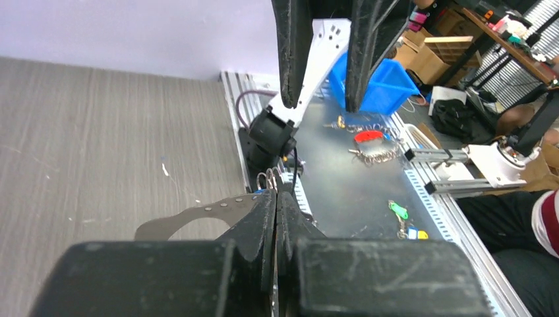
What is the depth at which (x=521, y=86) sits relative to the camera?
2873 millimetres

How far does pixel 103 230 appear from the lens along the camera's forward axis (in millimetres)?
441

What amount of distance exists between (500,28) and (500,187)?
2118mm

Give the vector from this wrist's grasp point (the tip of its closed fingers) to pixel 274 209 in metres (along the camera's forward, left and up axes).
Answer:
(-0.037, -0.001, -0.002)

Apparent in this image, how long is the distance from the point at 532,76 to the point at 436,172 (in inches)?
114.86

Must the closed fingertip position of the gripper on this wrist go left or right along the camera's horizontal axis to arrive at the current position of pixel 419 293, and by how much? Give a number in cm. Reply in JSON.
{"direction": "right", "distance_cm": 1.8}

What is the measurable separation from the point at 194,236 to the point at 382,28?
1.404 ft

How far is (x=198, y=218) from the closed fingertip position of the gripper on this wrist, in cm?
38.7

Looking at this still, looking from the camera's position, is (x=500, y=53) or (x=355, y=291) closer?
(x=355, y=291)

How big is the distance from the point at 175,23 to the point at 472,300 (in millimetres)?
732

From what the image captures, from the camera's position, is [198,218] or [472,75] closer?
[198,218]

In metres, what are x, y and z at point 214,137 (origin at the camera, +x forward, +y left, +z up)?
(0.633, 0.144, 0.051)

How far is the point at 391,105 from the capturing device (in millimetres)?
899

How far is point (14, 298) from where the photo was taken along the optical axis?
14.07 inches

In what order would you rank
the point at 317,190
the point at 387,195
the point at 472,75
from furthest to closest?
the point at 472,75 > the point at 387,195 > the point at 317,190

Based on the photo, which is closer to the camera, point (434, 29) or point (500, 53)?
point (500, 53)

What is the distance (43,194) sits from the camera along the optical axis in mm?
442

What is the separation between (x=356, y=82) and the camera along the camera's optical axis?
133mm

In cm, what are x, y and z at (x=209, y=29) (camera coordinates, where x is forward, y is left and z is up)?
(66.8, 16.5, 30.8)

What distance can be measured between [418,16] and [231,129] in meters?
4.568

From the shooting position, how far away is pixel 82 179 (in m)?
0.477

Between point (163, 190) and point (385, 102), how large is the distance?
2.277 feet

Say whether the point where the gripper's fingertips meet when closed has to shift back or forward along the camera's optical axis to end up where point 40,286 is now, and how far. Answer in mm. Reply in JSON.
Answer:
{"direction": "forward", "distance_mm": 223}

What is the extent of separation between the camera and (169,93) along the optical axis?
670 millimetres

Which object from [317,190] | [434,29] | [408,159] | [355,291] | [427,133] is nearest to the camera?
[355,291]

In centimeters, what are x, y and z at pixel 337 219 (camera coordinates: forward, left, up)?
(60.6, -12.3, -12.6)

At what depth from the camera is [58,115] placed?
536 mm
